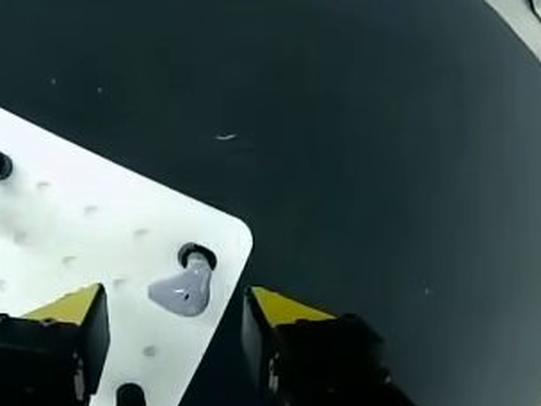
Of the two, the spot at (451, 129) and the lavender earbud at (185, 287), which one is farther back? the spot at (451, 129)
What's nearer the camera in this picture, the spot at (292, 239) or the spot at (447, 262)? the spot at (292, 239)
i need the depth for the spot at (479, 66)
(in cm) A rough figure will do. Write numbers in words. twenty-three centimetres
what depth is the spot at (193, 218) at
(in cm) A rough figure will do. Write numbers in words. fourteen centimetres
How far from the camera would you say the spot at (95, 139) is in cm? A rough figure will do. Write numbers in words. thirteen centimetres
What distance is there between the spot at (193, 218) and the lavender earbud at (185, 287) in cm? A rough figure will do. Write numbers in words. four centimetres
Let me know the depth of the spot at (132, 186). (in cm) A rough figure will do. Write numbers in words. thirteen centimetres
